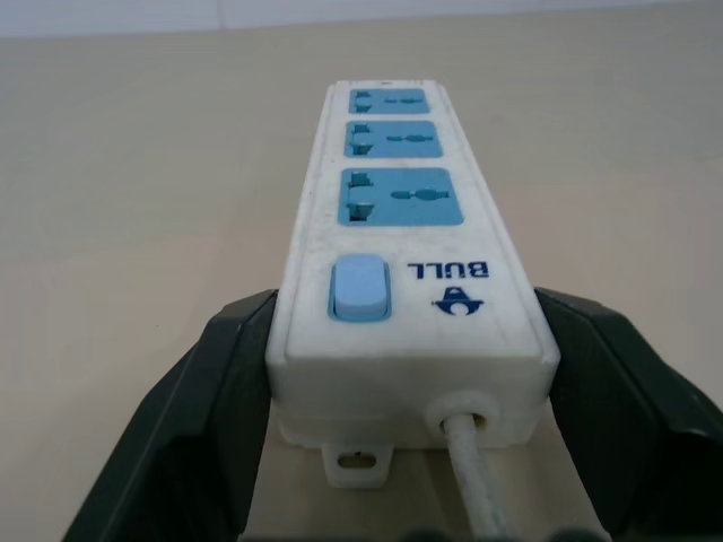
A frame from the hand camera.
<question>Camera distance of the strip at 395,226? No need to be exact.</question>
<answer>11 cm</answer>
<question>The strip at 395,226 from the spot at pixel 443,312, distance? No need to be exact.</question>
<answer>3 cm</answer>
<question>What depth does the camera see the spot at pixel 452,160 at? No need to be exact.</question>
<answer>14 cm</answer>
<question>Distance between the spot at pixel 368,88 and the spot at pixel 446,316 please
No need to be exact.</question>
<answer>13 cm</answer>
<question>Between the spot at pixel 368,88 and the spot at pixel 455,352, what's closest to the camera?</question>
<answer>the spot at pixel 455,352</answer>
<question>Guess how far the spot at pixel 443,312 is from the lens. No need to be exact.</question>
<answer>9 cm</answer>
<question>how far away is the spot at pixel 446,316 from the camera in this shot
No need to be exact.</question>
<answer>9 cm</answer>
